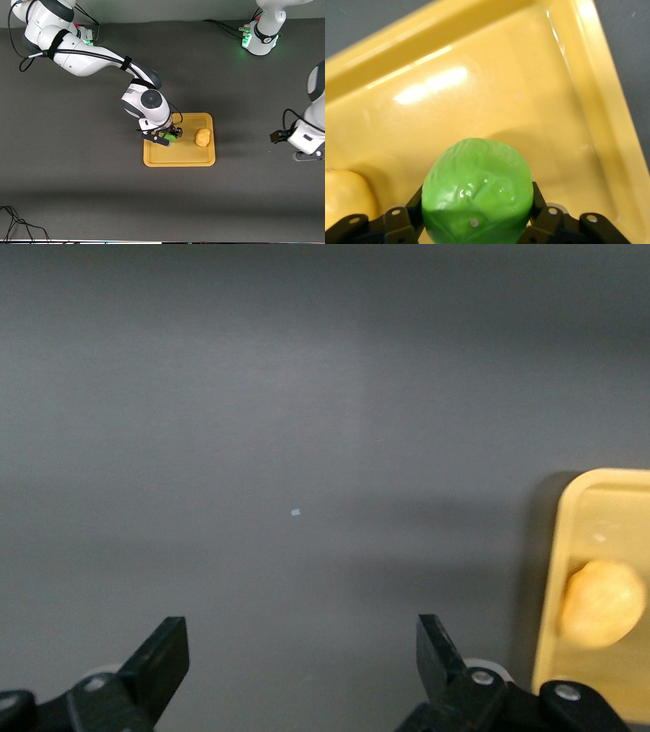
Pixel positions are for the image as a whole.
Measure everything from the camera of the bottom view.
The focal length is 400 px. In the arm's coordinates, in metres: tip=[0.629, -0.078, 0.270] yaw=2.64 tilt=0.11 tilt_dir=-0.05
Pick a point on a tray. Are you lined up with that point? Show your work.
Tray: at (598, 509)
Going straight down, the gripper lands at: (343, 516)
Offset right in the image ≈ 0.263 m
Offset up in the image ≈ 0.007 m
Image right, in the arm's axes = (cos(yaw), sin(yaw)) = (cos(2.64), sin(2.64)) = (-0.877, 0.481)
Image up, in the arm's axes = (-sin(yaw), cos(yaw)) = (-0.481, -0.877)
Move = offset right * image right + offset up * image up = 0.263 * (-0.877, 0.481) + 0.007 * (-0.481, -0.877) = (-0.234, 0.120) m
New position = tip + move = (0.629, -0.078) + (-0.234, 0.120) = (0.395, 0.042) m
Distance to move = sqrt((-0.234)^2 + 0.120^2) = 0.263 m
Lined up (within 0.02 m)? 0.263 >= 0.02, so no
